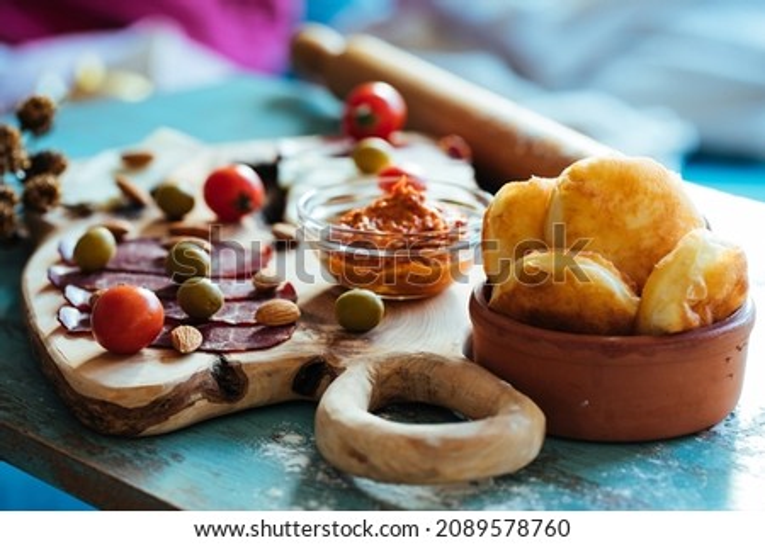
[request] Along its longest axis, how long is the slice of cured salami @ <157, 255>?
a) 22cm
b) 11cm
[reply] b
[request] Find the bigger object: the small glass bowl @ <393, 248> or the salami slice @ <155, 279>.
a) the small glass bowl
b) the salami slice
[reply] b
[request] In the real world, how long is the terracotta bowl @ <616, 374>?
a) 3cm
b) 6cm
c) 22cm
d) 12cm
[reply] d
